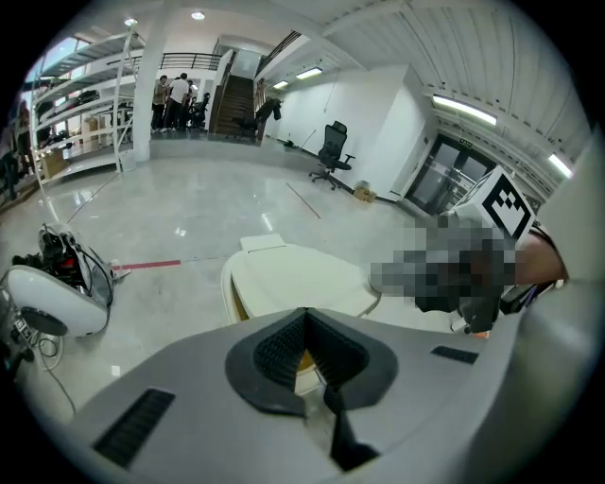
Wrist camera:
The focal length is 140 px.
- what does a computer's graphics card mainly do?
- renders images for the display
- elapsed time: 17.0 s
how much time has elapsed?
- 17.0 seconds have elapsed.
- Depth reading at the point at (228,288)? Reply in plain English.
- I'd estimate 0.22 m.
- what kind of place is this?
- a large indoor workspace
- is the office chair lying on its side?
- no, it's standing upright.
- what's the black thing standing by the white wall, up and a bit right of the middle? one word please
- chair
